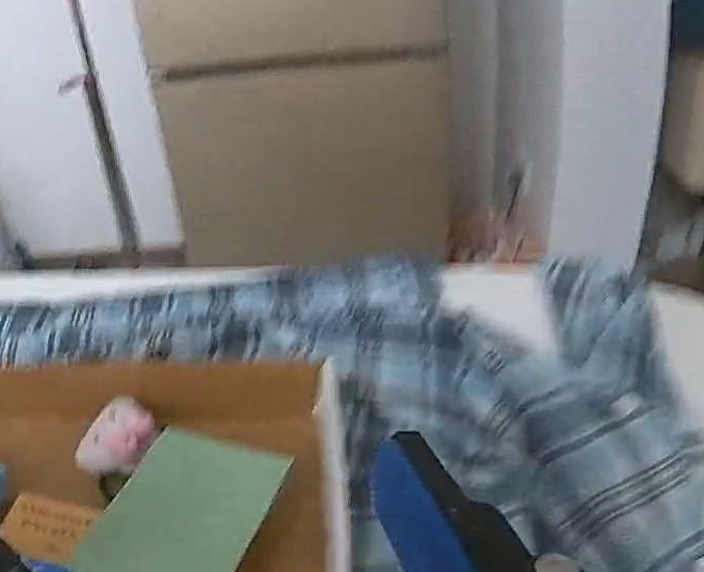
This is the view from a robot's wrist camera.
The camera depth at the pink-white plush toy at (x=118, y=433) is 0.31 m.
The camera depth at the point at (x=250, y=392) is 0.35 m.
The camera depth at the point at (x=488, y=544) is 0.09 m.
The camera depth at the point at (x=134, y=226) is 1.42 m.
The camera depth at the green card at (x=184, y=526) is 0.26 m.
The camera depth at the point at (x=210, y=246) is 1.22 m.
Of the point at (x=376, y=169) and the point at (x=489, y=63), the one with the larger depth is the point at (x=489, y=63).
Looking through the camera, the point at (x=315, y=176) is about 1.15 m away.
